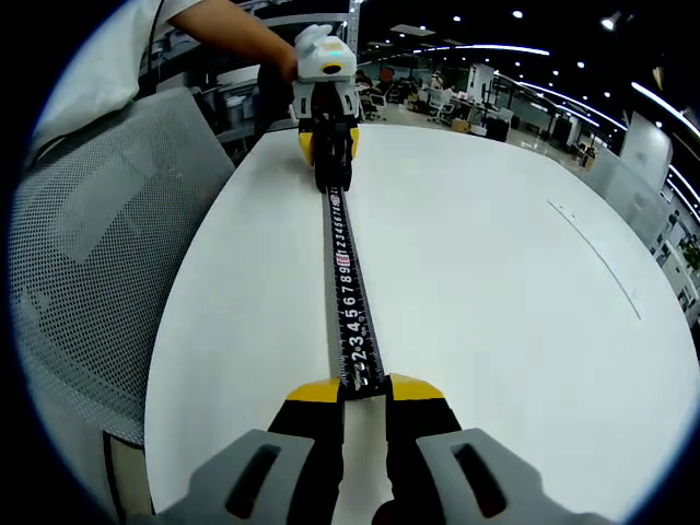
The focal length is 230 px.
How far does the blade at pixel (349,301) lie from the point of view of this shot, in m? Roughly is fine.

0.16 metres.

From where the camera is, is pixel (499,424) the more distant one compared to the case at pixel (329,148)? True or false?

False

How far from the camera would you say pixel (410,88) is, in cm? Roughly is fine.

Its depth is about 414 centimetres.

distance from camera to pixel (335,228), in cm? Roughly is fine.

Estimated at 21 centimetres.

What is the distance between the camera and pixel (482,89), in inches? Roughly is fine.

Close to 130 inches.

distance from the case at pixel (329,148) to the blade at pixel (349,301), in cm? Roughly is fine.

They're about 20 centimetres apart.

